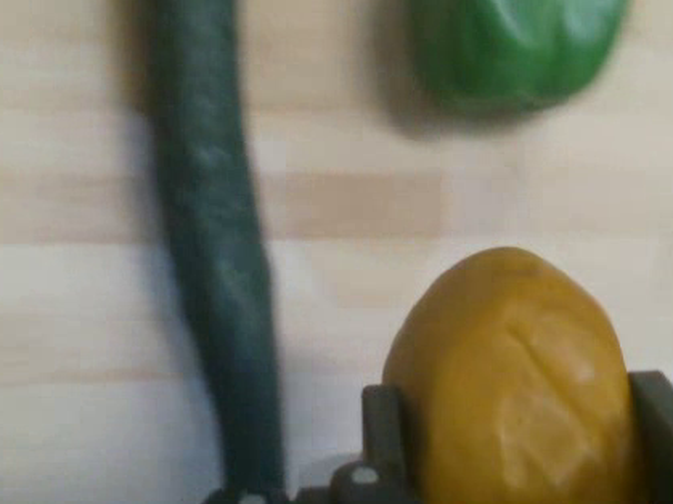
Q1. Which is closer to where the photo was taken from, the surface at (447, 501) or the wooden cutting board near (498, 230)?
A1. It's the surface at (447, 501).

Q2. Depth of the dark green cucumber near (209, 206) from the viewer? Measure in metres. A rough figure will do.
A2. Its depth is about 0.31m.

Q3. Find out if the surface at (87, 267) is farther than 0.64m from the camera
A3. no

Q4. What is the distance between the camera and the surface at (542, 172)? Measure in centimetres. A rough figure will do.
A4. Around 35cm.

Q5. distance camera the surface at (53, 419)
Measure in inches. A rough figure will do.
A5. Maybe 13in.

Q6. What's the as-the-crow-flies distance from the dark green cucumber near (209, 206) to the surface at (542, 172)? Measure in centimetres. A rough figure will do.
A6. 12cm

